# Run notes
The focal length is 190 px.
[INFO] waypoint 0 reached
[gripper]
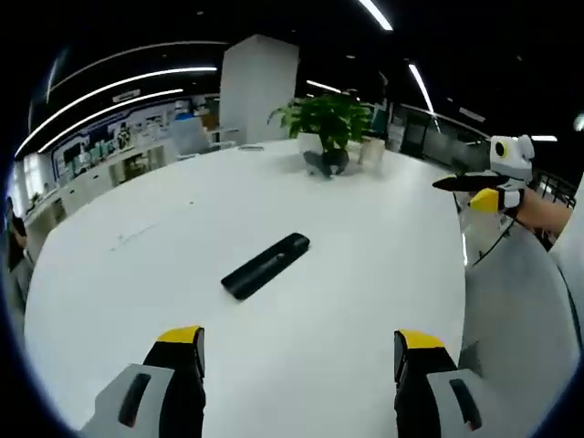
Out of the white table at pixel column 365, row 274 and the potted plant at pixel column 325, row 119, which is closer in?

The white table.

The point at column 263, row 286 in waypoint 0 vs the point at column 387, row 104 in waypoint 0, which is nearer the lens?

The point at column 263, row 286 in waypoint 0.

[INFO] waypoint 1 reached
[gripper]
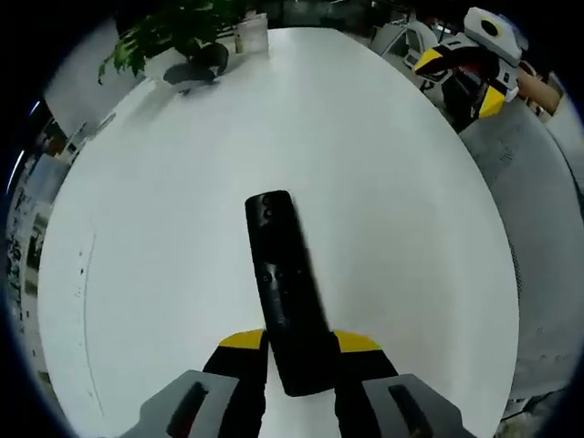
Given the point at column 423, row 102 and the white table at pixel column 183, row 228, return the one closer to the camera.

The white table at pixel column 183, row 228.

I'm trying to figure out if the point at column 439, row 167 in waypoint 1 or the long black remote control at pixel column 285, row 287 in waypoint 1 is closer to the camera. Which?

The long black remote control at pixel column 285, row 287 in waypoint 1.

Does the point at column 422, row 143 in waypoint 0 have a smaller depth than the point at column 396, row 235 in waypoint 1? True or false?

False.

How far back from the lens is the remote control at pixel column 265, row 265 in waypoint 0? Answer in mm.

Roughly 265 millimetres.

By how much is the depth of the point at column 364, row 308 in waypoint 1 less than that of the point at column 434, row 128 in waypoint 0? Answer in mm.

3265 millimetres.

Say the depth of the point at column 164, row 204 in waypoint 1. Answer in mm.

Roughly 170 millimetres.

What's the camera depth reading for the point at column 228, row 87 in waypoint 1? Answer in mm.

Roughly 265 millimetres.

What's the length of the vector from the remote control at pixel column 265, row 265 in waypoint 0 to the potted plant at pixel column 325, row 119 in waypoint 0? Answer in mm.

Roughly 548 millimetres.

